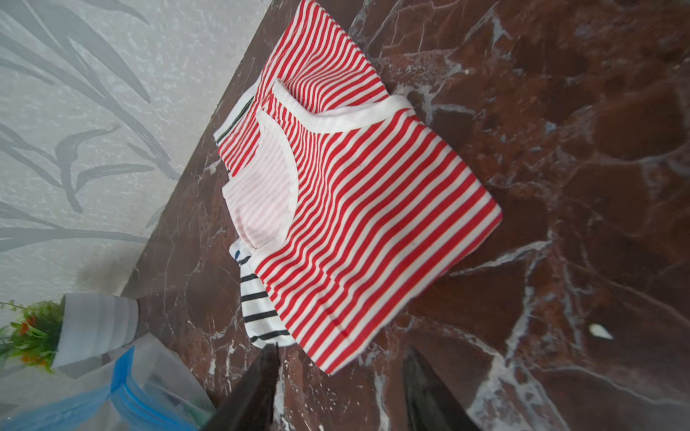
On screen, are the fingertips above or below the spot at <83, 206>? Below.
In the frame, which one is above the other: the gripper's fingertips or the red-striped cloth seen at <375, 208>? The red-striped cloth seen at <375, 208>.
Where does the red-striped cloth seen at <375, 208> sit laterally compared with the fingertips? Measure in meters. Right 0.025m.
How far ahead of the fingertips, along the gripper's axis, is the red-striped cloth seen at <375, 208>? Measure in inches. About 3.7in.
